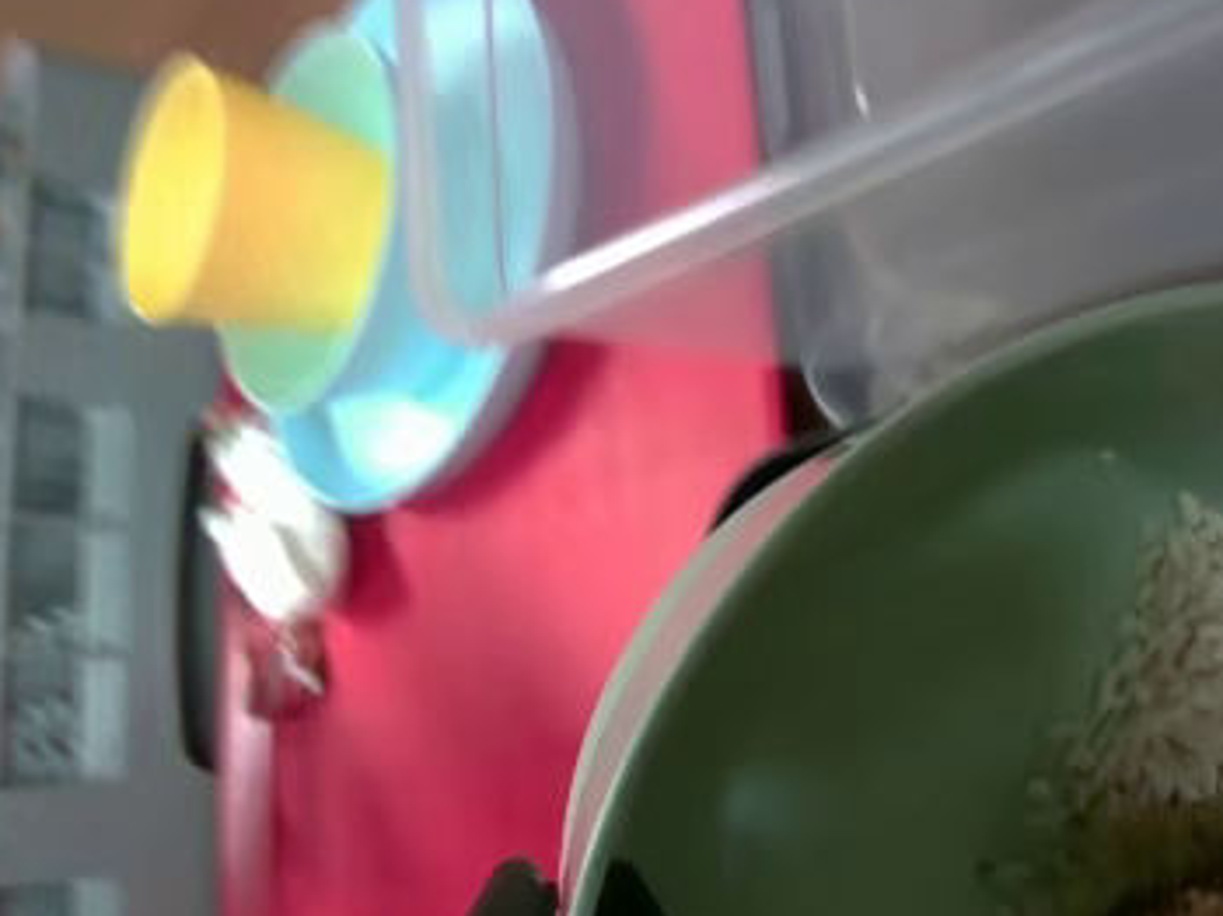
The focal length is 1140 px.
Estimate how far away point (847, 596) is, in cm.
11.5
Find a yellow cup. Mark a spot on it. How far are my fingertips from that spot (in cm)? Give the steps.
Where the fingertips would meet: at (564, 912), depth: about 9.5 cm
Yellow cup: at (253, 222), depth: about 30.2 cm
Ahead = object depth - fingertip depth = 30.2 - 9.5 = 20.7 cm
Right of the fingertips: about -8.3 cm
Down from the fingertips: about -10.8 cm
Total distance = sqrt(ahead^2 + right^2 + down^2) = sqrt(20.7^2 + (-8.3)^2 + (-10.8)^2) = 24.8 cm
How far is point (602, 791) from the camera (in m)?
0.089
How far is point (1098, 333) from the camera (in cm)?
9.6
